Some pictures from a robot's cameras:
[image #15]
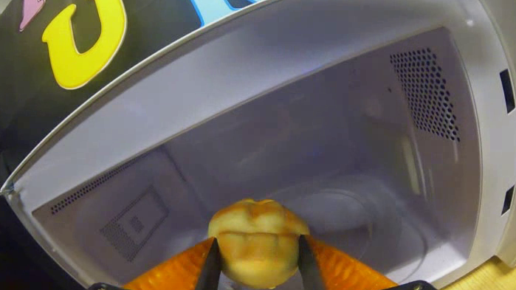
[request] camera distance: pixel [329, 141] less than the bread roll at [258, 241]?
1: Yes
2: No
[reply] 2
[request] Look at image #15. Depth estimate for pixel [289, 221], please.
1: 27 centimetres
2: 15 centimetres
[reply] 2
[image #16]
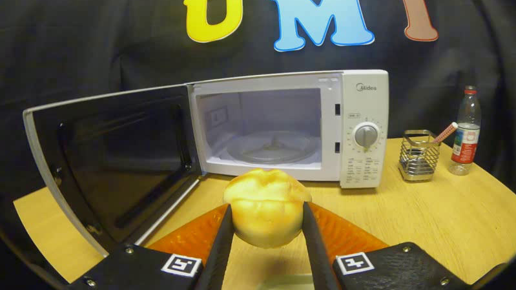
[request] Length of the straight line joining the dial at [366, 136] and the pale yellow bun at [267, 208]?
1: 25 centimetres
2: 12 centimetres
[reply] 1
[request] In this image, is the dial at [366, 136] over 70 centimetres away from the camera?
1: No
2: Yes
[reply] 1
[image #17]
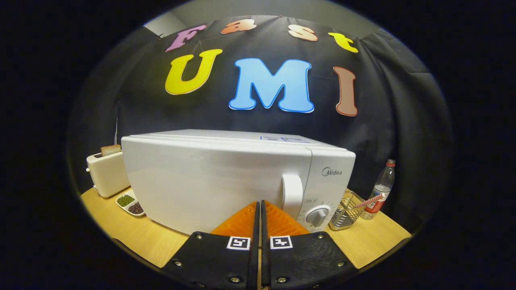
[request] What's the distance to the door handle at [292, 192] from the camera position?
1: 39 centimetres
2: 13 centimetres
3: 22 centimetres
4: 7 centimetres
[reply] 2
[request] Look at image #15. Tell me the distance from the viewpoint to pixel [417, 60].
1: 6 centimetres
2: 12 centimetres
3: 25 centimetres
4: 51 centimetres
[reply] 2
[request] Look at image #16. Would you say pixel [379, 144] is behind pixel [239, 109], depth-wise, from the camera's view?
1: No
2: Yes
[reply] 1
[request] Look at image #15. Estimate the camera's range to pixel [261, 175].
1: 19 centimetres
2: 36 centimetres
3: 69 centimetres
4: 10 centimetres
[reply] 2
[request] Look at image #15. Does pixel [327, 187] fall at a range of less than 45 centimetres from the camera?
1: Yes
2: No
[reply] 1
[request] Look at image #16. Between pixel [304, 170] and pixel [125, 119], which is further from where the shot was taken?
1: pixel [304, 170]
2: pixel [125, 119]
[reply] 1
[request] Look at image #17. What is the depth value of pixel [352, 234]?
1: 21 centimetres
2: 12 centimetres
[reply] 1
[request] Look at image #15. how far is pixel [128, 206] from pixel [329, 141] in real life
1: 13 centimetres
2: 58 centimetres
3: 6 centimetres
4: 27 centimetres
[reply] 4
